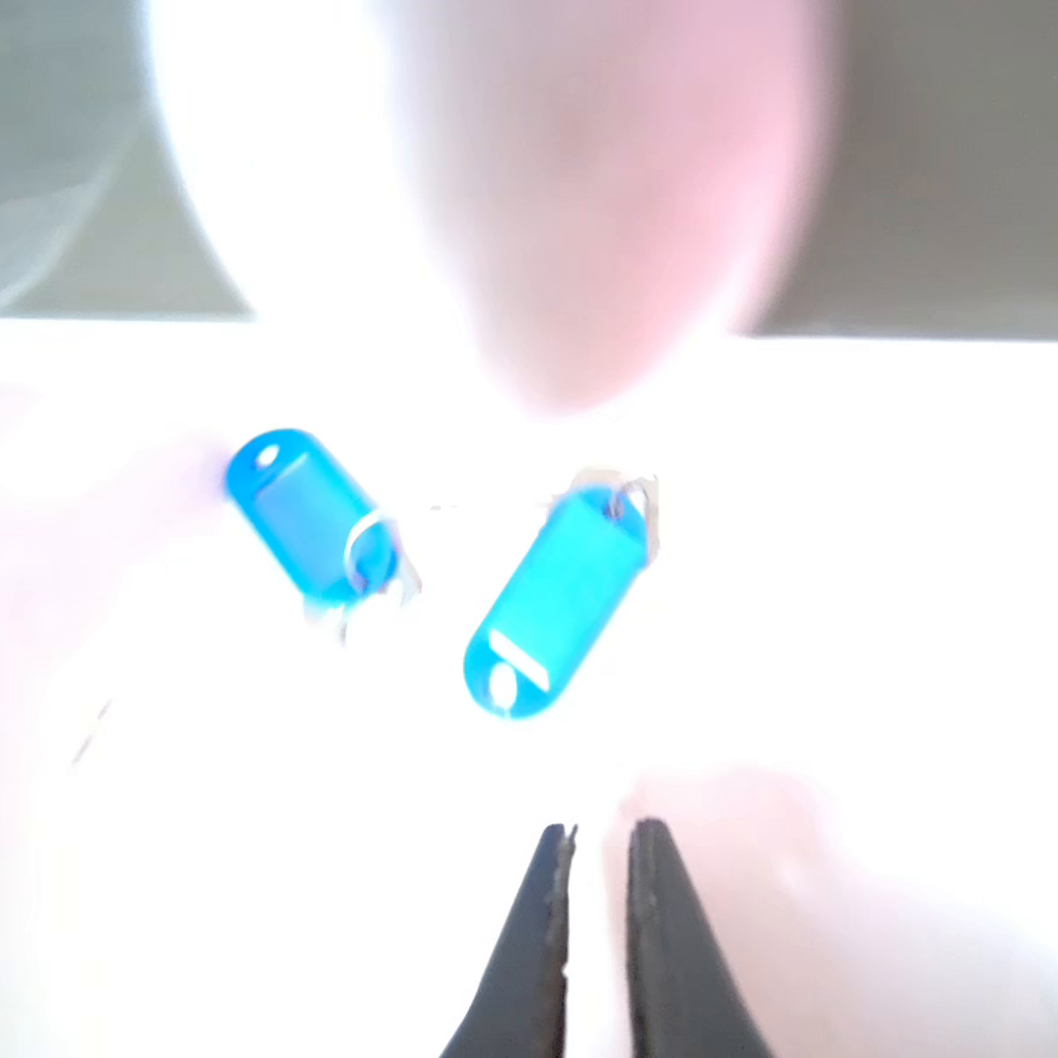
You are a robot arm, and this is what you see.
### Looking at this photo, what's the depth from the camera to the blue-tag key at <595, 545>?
Roughly 5.4 in

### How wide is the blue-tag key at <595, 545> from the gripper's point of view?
Roughly 0.9 in

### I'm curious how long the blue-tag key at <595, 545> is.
Roughly 2.2 in

